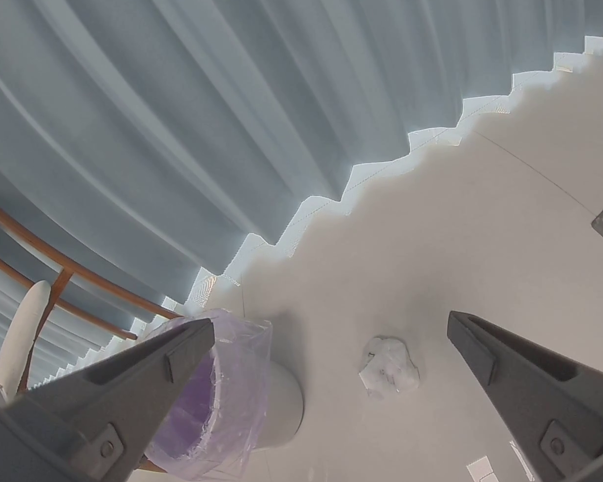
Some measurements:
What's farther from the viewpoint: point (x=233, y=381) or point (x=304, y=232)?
Point (x=304, y=232) is farther.
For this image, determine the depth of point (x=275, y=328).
Roughly 0.58 m from the viewpoint.
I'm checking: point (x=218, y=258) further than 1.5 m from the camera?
nope
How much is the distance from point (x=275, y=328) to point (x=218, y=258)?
I get 0.27 m.
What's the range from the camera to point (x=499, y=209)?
Approximately 0.39 m.
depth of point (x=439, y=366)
That's 0.35 m.
